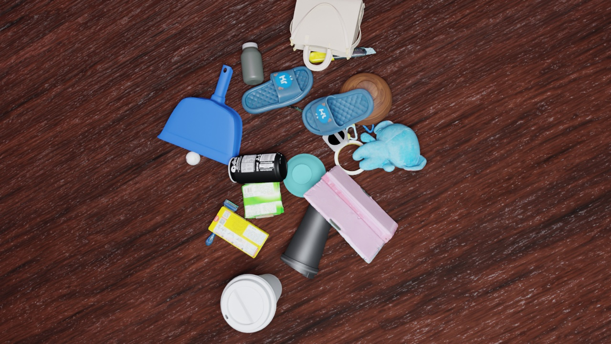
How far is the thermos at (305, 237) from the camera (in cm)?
115.4
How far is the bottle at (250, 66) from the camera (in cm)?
123.5
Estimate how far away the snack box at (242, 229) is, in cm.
120.7
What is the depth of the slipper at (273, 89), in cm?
120.7
